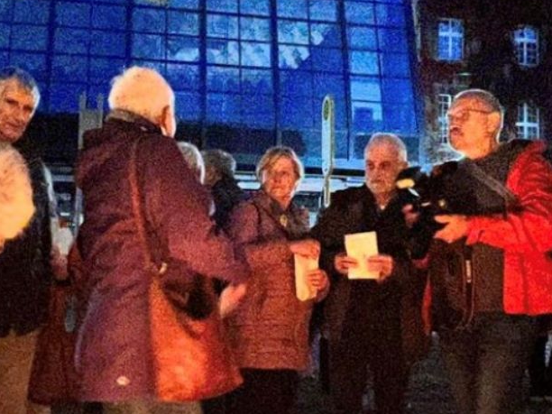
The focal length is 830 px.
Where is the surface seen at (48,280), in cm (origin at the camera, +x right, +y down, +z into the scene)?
(-106, 35, 380)

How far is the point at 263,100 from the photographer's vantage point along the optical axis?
2020 cm

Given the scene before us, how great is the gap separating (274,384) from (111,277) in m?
1.40

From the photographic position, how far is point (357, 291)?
4.14m

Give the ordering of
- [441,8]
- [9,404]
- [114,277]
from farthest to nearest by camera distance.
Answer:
1. [441,8]
2. [9,404]
3. [114,277]

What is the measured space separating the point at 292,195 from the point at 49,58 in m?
15.4

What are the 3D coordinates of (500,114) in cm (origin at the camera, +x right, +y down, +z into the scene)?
(103, -42, 395)

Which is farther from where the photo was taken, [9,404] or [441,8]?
[441,8]

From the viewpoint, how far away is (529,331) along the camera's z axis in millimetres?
3595

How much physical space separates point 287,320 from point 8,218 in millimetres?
1923

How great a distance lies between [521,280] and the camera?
3579 mm

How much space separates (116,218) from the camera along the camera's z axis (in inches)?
108

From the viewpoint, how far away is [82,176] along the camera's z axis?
2.86 meters

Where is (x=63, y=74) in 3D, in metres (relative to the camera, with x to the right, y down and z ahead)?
(-4.74, -2.90, 18.48)

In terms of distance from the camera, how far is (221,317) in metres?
2.87

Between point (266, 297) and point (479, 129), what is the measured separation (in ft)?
4.14

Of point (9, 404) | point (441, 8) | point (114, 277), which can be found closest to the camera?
point (114, 277)

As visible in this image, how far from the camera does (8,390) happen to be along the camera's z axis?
3.64 metres

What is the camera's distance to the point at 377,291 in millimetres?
4114

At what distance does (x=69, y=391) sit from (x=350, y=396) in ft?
4.52

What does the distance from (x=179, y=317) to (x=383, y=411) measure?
1772mm

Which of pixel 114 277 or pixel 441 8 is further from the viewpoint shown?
pixel 441 8
